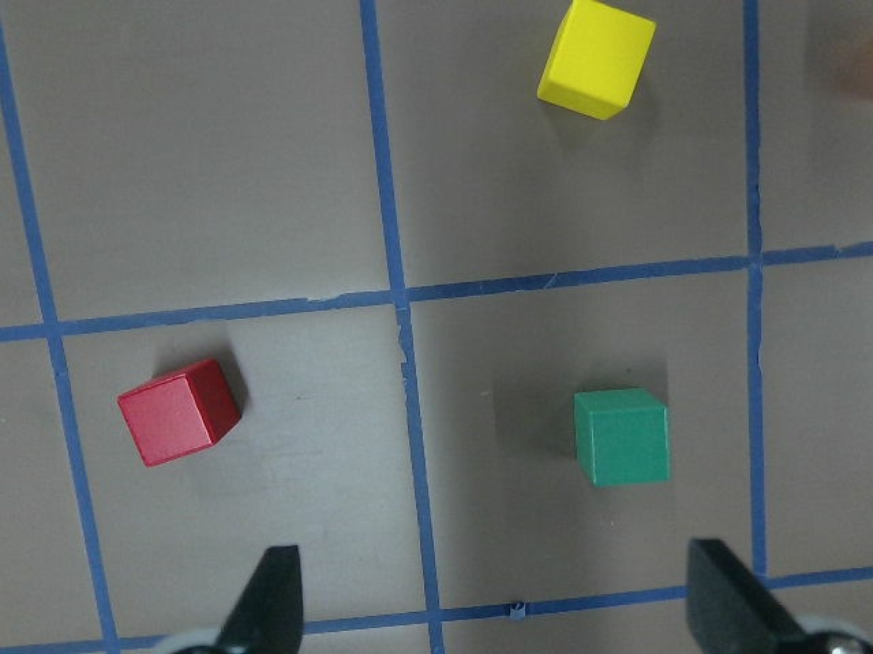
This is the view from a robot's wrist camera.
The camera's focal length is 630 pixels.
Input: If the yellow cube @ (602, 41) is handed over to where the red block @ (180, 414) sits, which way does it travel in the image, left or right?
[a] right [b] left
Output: [b]
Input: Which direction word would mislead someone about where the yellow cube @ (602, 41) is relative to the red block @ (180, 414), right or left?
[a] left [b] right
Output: [a]
